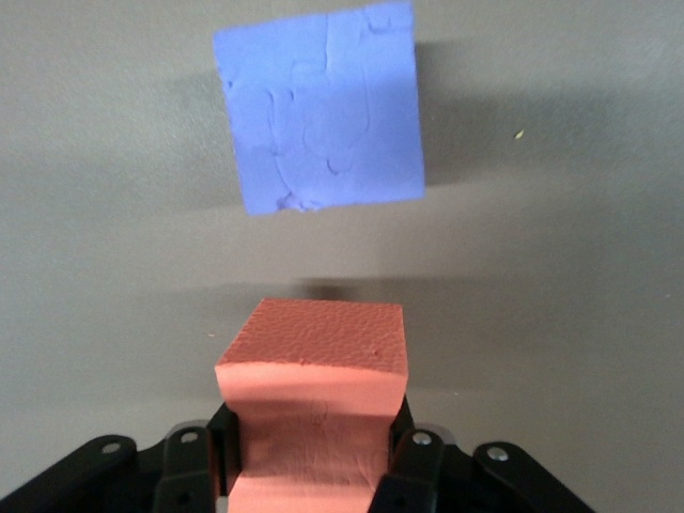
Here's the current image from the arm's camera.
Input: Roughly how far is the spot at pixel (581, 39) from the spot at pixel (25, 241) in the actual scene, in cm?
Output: 27.9 centimetres
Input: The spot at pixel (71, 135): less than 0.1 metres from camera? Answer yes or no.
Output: no
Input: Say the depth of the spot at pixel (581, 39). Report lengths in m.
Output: 0.168 metres
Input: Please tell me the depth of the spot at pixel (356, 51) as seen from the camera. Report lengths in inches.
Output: 4.8 inches
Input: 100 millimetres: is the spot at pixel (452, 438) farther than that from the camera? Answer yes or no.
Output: yes
